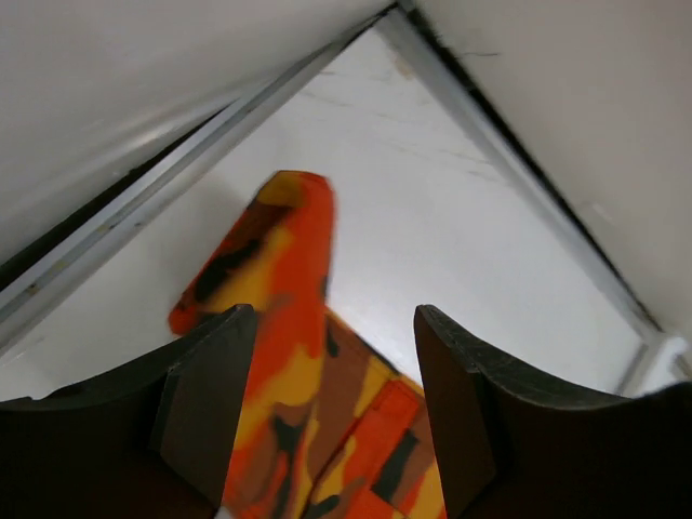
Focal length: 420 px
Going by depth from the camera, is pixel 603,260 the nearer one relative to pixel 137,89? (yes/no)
no
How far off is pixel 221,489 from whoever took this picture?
Somewhere near 112mm.
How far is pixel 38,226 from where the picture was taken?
Looks like 361mm.
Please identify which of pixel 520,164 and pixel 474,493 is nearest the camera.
Pixel 474,493, I think.
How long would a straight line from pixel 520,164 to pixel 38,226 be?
Estimated: 523mm.
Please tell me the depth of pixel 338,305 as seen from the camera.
Depth: 418mm.
